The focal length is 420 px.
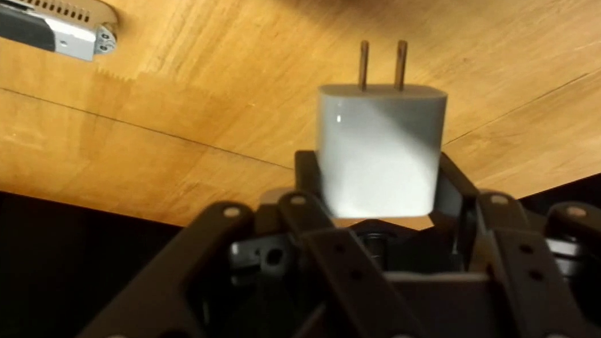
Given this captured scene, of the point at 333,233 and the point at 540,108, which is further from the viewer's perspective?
the point at 540,108

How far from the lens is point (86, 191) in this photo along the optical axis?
0.443m

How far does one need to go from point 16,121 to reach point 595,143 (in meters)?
0.445

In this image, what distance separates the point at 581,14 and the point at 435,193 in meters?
0.143

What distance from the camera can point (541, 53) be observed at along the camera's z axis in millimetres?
240

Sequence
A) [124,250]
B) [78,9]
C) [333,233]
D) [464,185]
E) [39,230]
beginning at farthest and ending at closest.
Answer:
[124,250]
[39,230]
[78,9]
[464,185]
[333,233]

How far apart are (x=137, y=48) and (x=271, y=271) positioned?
18.2 centimetres

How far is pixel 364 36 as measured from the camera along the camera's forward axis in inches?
9.10

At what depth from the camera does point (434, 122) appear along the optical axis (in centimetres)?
13.9

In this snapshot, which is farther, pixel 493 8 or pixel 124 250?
pixel 124 250

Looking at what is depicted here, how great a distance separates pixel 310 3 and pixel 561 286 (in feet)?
0.569

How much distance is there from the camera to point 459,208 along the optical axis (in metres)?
0.134

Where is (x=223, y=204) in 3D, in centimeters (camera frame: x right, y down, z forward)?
(-2.2, 1.0, 12.1)

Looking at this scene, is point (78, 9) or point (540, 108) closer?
point (78, 9)

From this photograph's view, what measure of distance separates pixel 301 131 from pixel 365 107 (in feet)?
0.617

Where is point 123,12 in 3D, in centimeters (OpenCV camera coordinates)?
(-9.4, -8.3, 21.9)

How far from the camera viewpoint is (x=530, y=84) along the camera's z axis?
26.4 centimetres

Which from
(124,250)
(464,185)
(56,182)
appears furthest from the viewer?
(124,250)

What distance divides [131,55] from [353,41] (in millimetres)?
132

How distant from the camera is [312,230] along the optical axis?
0.108 meters

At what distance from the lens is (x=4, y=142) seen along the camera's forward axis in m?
0.349

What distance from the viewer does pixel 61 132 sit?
333 millimetres

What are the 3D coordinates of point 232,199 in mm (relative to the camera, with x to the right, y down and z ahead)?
(-74, 33, 452)
